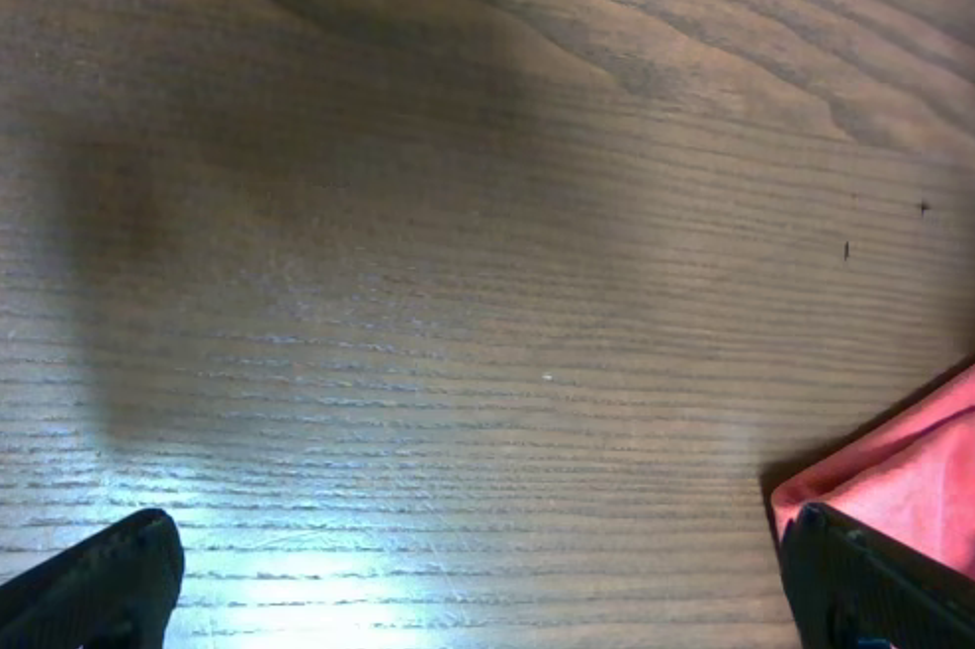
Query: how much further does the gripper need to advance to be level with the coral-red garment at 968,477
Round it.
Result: about 4 inches
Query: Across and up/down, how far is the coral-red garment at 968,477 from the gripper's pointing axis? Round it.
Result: 7 inches to the right / 3 inches down
